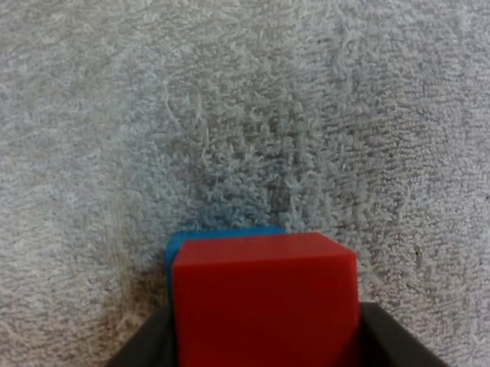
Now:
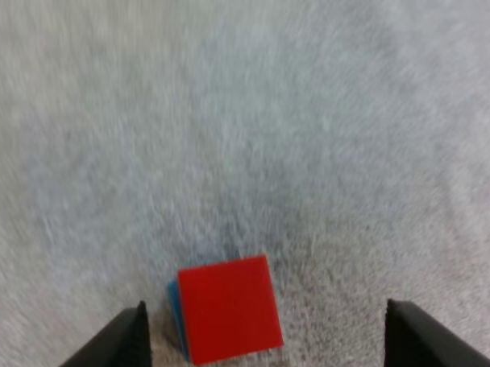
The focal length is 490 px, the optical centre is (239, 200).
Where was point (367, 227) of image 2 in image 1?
[488, 196]
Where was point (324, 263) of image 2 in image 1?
[413, 238]
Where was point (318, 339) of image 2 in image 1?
hidden
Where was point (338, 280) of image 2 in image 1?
[427, 268]
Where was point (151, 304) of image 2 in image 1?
[141, 256]
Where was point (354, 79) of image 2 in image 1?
out of view
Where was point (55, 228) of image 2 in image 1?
[0, 105]
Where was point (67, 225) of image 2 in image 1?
[20, 105]
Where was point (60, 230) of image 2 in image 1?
[7, 111]
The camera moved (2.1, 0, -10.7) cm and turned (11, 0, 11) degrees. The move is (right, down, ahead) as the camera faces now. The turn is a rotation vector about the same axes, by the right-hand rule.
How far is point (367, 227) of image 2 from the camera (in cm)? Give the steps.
Same point in image 1: (488, 196)
Lens distortion: small
Without the rotation = (488, 196) rotated by (-11, 0, -11) degrees = (494, 242)
Parallax in x = 494 - 367 = 127 px
Pixels from centre = 494 - 239 = 255 px
Depth = (focal length * move right - pixels from centre * move ahead) / parallax = (490 * 2.1 - 255 * (-10.7)) / 127 = (1029 - (-2728.5)) / 127 = 3757.5 / 127 = 29.6 cm
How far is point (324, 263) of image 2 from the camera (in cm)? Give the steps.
Same point in image 1: (413, 238)
Lens distortion: small
Without the rotation = (413, 238) rotated by (-11, 0, -11) degrees = (431, 299)
Parallax in x = 431 - 324 = 107 px
Pixels from centre = 431 - 239 = 192 px
Depth = (focal length * move right - pixels from centre * move ahead) / parallax = (490 * 2.1 - 192 * (-10.7)) / 107 = (1029 - (-2054.4)) / 107 = 3083.4 / 107 = 28.8 cm
